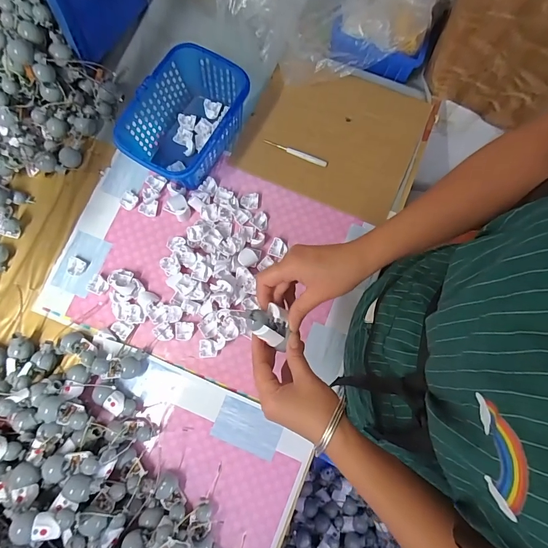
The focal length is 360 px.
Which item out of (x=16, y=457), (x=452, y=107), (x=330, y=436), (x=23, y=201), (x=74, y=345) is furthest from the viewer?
(x=452, y=107)

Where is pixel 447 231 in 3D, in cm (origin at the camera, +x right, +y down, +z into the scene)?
(17.5, -4.3, 36.4)

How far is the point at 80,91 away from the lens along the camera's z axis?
681 mm

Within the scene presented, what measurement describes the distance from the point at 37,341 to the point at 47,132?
0.381 meters

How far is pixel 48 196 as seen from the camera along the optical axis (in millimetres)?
667

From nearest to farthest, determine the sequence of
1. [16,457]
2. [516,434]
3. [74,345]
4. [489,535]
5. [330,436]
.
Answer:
[516,434] → [489,535] → [330,436] → [16,457] → [74,345]

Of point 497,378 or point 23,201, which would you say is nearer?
point 497,378

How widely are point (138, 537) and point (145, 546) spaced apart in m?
0.017

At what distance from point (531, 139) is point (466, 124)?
53.0 centimetres

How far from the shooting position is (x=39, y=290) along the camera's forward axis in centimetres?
64.5

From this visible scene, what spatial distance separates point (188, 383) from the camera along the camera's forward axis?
609 mm

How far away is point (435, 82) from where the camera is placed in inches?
27.77

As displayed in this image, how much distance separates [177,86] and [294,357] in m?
0.547

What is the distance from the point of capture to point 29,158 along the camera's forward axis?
65.1 centimetres

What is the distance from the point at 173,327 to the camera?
24.35 inches

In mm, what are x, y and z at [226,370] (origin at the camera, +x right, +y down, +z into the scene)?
(-81, 166, 620)

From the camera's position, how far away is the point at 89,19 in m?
0.753

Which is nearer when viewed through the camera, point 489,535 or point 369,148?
point 489,535

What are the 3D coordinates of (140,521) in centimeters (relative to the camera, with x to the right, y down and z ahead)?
(-20.1, 37.2, 54.2)

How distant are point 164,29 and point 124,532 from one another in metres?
0.914

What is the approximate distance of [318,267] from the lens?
380mm

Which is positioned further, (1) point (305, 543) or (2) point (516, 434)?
(1) point (305, 543)

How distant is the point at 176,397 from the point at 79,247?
323 mm
